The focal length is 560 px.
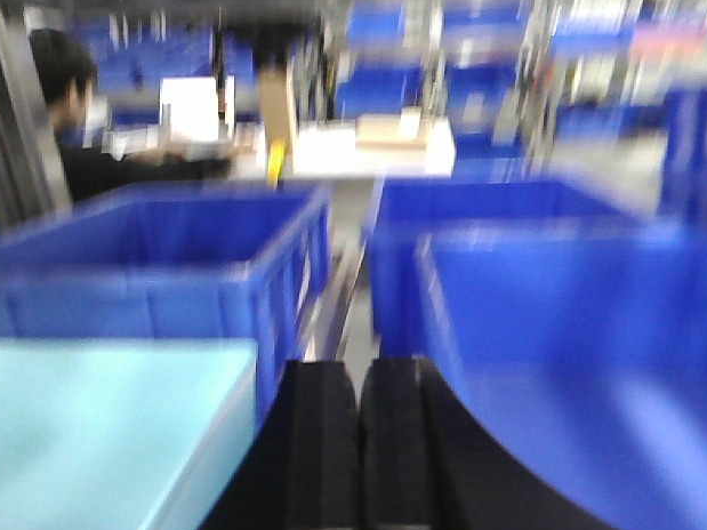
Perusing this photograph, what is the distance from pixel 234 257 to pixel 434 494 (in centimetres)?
86.1

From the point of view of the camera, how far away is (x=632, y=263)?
1.924 feet

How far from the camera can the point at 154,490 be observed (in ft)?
1.12

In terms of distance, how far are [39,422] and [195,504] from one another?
0.14 metres

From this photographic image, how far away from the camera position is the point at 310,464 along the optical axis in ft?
0.28

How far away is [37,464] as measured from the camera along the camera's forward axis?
38.2 cm

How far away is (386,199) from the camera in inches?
42.25

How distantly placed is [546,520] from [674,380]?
0.62m

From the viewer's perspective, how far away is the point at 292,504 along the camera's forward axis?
76mm

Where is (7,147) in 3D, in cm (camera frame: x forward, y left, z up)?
(85.6, 52.4, 17.8)

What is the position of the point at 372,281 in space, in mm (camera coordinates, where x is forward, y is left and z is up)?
(666, -23, -19)

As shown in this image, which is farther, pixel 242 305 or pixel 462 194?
pixel 462 194

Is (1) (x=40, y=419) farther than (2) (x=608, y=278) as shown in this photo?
No

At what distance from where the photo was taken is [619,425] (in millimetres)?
546

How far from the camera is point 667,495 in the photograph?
0.47 m

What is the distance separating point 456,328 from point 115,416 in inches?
14.00

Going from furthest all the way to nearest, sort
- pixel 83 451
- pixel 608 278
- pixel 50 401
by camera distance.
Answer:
pixel 608 278
pixel 50 401
pixel 83 451
